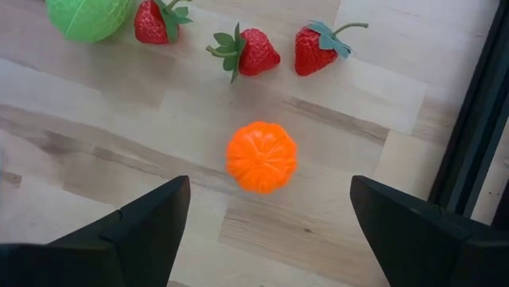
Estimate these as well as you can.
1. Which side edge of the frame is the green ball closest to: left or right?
left
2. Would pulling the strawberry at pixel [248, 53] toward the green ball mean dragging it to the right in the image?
no
